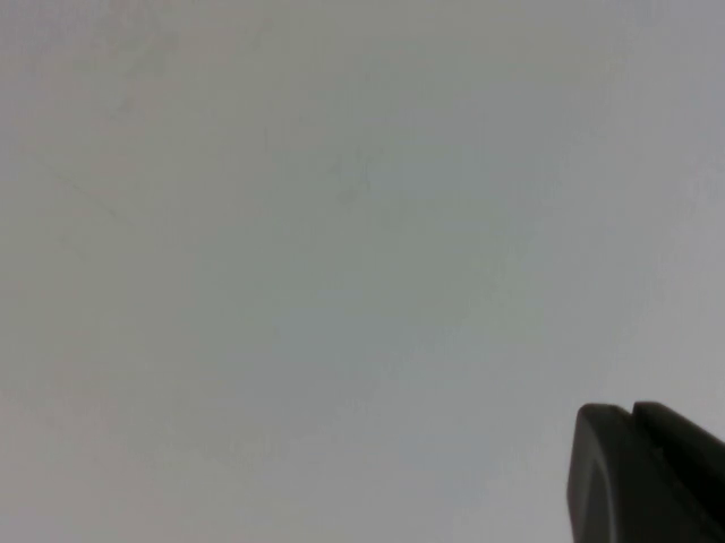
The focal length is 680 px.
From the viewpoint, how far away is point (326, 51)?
1.035 ft

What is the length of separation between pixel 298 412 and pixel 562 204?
167 millimetres

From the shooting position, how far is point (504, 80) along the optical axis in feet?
1.054

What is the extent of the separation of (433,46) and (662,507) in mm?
275

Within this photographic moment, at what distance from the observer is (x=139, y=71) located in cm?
31.5

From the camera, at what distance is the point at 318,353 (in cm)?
34.1

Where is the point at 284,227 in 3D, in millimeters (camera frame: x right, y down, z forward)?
(-35, -25, 329)

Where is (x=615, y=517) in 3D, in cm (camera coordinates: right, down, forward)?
(2.9, 2.7, 7.7)

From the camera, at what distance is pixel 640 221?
33.6 centimetres

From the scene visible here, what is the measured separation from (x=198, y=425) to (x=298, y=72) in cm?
18.0

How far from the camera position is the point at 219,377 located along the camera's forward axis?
34.2 centimetres

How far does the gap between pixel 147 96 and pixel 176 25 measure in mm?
34

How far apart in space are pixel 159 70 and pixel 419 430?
21.5cm

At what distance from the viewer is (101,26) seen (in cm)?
31.2

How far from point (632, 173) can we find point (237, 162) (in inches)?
7.45

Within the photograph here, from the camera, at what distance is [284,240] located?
0.330 m

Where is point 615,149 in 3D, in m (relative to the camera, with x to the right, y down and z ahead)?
(0.123, -0.063, 0.329)

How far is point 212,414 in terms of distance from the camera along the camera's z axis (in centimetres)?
34.6
